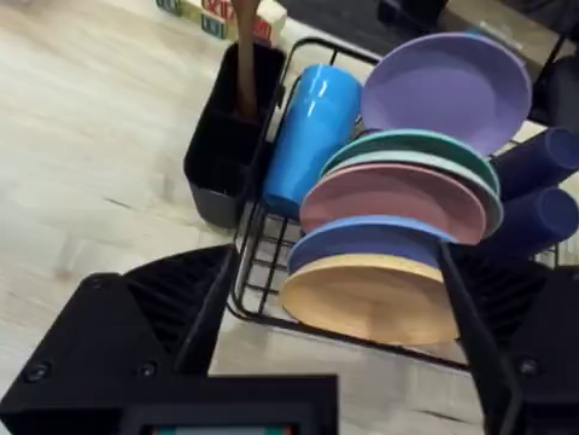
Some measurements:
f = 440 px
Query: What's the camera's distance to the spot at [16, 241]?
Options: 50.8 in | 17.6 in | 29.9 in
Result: 17.6 in
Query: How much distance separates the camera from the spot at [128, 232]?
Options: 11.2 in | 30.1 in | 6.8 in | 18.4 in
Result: 18.4 in
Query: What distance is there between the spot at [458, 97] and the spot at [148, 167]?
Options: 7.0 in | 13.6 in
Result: 13.6 in
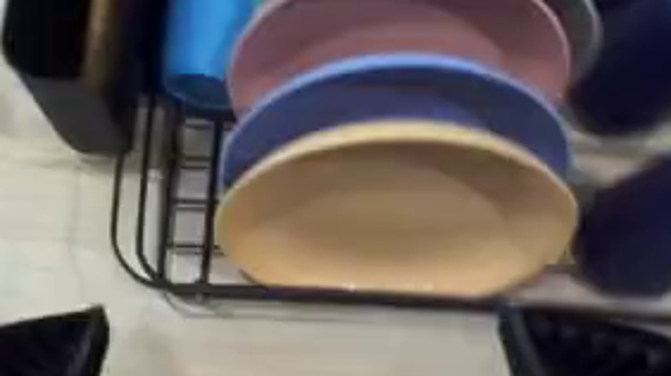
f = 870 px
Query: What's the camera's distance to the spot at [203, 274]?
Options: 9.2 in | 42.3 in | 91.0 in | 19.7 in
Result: 19.7 in
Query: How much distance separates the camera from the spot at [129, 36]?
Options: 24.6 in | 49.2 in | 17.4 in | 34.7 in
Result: 17.4 in
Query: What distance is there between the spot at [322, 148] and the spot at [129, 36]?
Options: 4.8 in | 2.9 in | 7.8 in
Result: 4.8 in
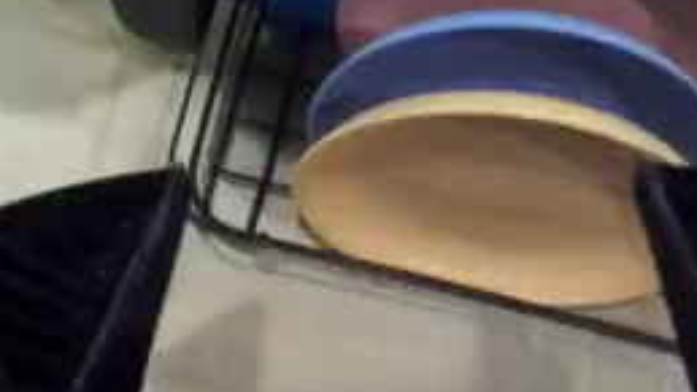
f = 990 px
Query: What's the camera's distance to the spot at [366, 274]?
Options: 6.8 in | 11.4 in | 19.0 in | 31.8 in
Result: 19.0 in
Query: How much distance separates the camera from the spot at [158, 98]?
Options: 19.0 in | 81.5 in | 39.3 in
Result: 19.0 in
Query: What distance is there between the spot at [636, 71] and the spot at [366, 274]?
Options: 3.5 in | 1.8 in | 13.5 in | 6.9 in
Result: 6.9 in
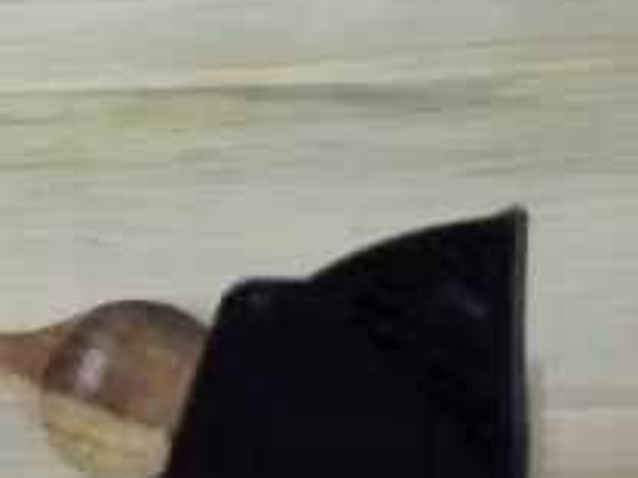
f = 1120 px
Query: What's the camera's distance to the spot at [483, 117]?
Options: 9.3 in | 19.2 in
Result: 19.2 in
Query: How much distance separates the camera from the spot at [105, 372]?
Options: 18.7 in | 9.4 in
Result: 18.7 in
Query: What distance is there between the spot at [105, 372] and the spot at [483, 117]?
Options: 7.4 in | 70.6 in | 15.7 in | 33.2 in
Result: 7.4 in
